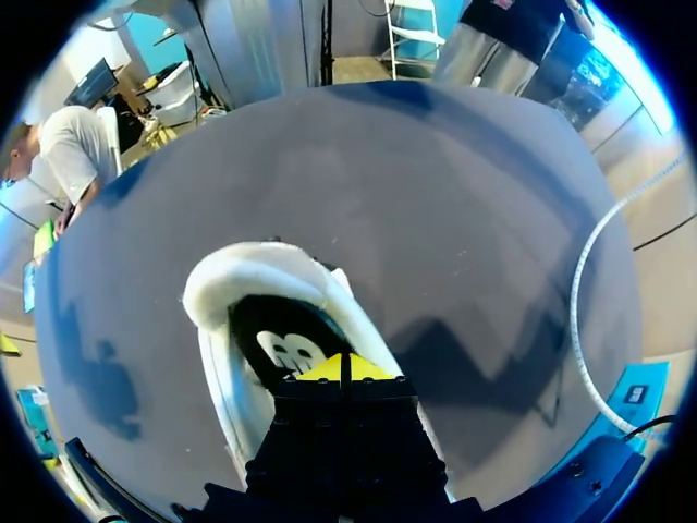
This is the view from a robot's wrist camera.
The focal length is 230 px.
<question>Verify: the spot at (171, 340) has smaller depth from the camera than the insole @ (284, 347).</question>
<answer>No</answer>
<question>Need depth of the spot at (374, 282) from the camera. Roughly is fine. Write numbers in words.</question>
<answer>Nineteen centimetres</answer>
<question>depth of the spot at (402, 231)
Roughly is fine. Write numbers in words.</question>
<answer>Twenty centimetres</answer>
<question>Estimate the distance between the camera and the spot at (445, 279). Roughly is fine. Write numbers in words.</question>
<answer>Nineteen centimetres</answer>
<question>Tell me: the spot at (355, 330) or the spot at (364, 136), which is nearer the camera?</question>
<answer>The spot at (355, 330)</answer>
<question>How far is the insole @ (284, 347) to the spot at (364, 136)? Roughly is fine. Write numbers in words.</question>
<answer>Twenty-three centimetres</answer>
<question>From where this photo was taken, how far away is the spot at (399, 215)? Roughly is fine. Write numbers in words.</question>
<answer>Twenty centimetres</answer>
